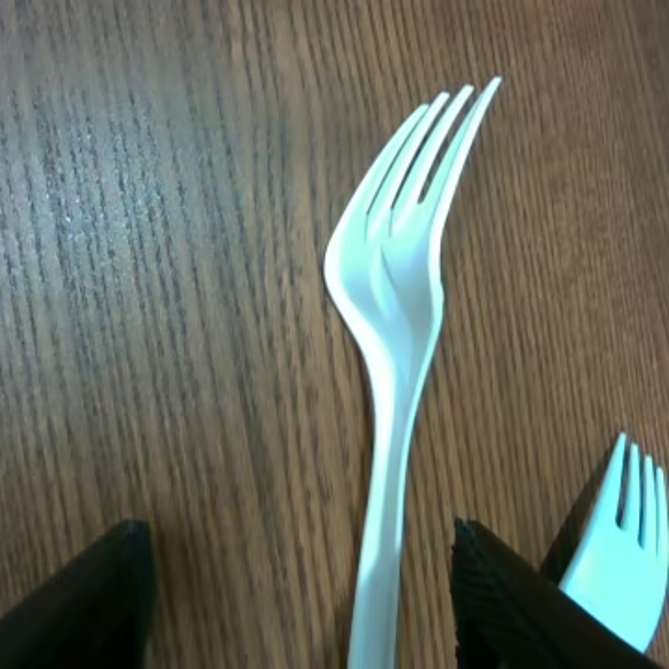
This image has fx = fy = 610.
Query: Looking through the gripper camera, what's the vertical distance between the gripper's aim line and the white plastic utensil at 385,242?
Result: up: 3.5 cm
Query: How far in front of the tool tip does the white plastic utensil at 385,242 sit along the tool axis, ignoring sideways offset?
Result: 4.9 cm
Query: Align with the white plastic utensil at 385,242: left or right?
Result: right
